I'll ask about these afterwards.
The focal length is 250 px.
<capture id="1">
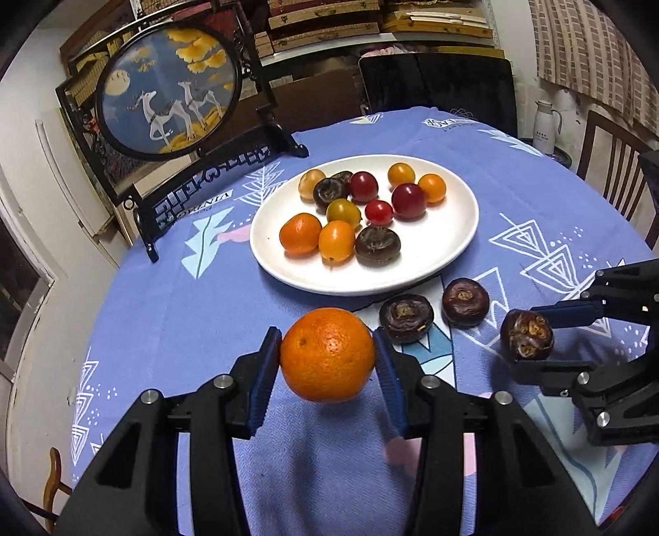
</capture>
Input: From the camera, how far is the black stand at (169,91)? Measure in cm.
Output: 31.5
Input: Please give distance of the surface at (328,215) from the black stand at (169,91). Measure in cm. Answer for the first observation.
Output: 41.0
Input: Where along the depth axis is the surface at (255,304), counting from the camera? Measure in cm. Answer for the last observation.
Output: 24.8
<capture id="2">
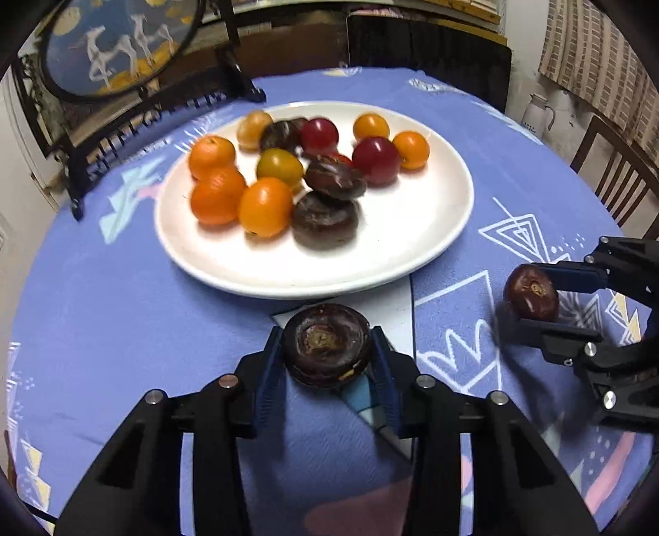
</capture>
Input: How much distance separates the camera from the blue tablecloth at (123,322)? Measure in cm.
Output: 14.4
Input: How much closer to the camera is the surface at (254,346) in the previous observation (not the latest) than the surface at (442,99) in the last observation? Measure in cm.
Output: 11.9
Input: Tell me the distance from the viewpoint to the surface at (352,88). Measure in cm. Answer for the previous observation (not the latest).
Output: 98.9
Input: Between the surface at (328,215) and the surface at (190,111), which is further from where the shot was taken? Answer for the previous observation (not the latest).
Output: surface at (190,111)
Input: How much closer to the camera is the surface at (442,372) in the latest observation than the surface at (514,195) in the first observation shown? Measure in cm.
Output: 14.1
